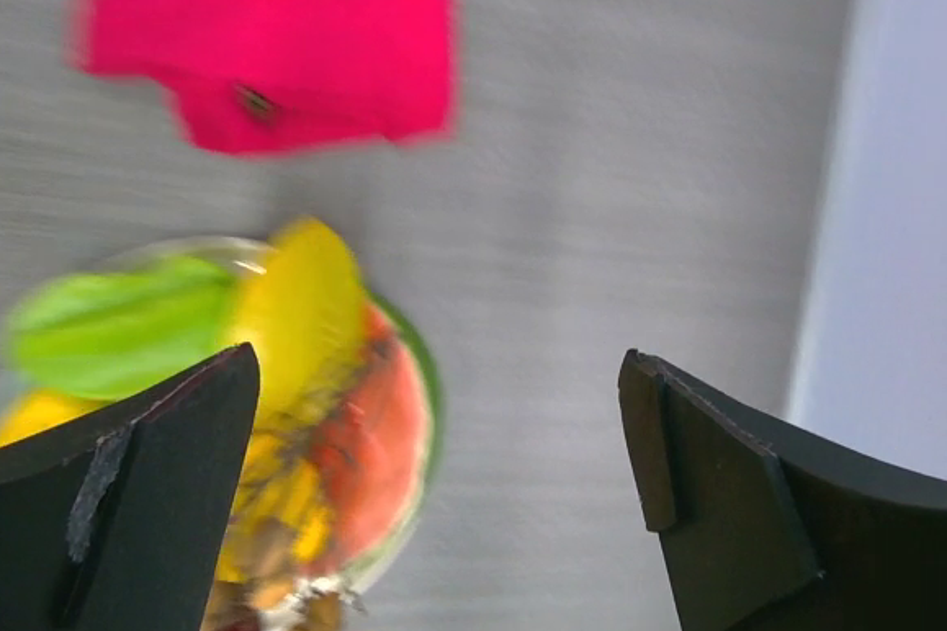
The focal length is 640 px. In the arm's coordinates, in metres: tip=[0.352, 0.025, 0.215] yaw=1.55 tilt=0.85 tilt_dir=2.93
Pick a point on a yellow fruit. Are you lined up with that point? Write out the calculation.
Yellow fruit: at (41, 411)
Where the gripper would land if it went straight down: (376, 314)
Error right in the picture ≈ -0.142 m
Error up in the picture ≈ -0.040 m
Picture right, in the arm's axes = (cos(yaw), sin(yaw)) = (cos(1.55), sin(1.55)) = (0.021, 1.000)
Picture up, in the arm's axes = (-sin(yaw), cos(yaw)) = (-1.000, 0.021)
Move = error right × picture right + error up × picture up = -0.142 × (0.021, 1.000) + (-0.040) × (-1.000, 0.021) = (0.037, -0.143) m
New position = tip + move = (0.352, 0.025) + (0.037, -0.143) = (0.389, -0.118) m
Length of the move = √(0.037² + (-0.143)²) = 0.148 m
Lined up (within 0.02 m)? 0.148 ≥ 0.02, so no
